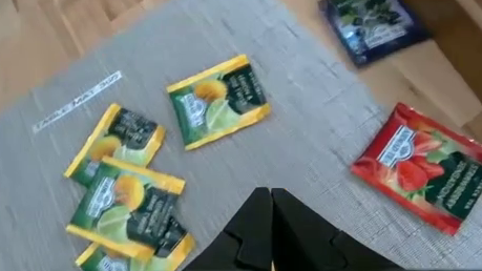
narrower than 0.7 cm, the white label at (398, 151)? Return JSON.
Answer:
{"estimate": false}
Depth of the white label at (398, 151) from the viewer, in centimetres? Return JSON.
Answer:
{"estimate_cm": 23.7}
